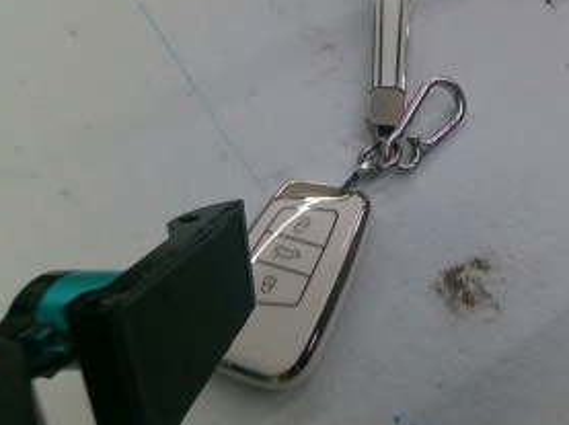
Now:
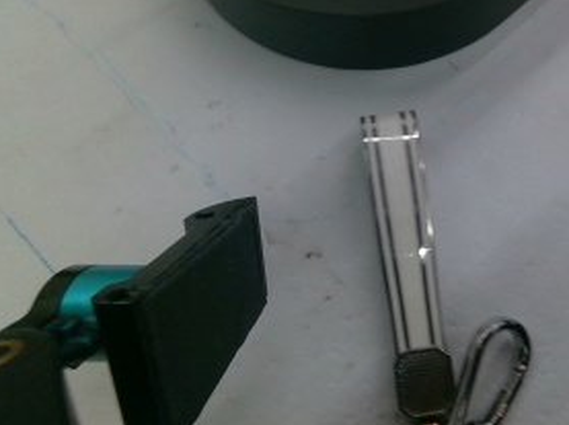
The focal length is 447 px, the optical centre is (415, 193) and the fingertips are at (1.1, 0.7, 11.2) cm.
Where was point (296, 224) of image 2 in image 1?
[322, 31]
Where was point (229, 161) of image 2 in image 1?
out of view
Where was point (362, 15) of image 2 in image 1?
out of view
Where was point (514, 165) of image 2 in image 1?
[477, 21]
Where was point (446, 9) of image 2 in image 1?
out of view
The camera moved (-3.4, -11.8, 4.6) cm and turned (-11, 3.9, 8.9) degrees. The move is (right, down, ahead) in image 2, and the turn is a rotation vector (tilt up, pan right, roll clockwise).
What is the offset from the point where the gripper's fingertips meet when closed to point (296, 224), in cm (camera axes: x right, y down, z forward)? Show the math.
Same point in image 1: (322, 31)
Lens distortion: small
Corrected for the turn = (322, 31) rotated by (11, -3.9, -8.9) degrees = (245, -57)
Parallax in y = -57 - 224 = -281 px
Pixels from centre = -57 - 193 = -250 px
Depth = (focal length × move down - pixels from centre × move ahead) / parallax = (447 × (-11.8) - (-250) × 4.6) / (-281) = (-5274.6 - (-1150)) / (-281) = -4124.6 / (-281) = 14.7 cm
Right of the camera = (x - centre x) × depth / focal length = (296 - 415) × 14.7 / 447 = -3.9 cm
Down from the camera = (y - centre y) × depth / focal length = (224 - 193) × 14.7 / 447 = 1.0 cm
Offset = (right, down, depth) - fingertips = (-3.9, 1.0, 14.7) - (1.1, 0.7, 11.2) = (-5.0, 0.3, 3.5) cm
Between the fingers? no
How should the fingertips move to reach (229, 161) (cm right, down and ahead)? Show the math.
Same point in image 1: out of view, so can't triangulate
Estimated depth ≈ 15.1 cm
Right of the camera = (x - centre x) × depth / focal length = (229 - 415) × 15.1 / 447 = -6.3 cm
Down from the camera = (y - centre y) × depth / focal length = (161 - 193) × 15.1 / 447 = -1.1 cm
Offset = (right, down, depth) - fingertips = (-6.3, -1.1, 15.1) - (1.1, 0.7, 11.2) = (-7.4, -1.8, 3.9) cm
Between the fingers? no
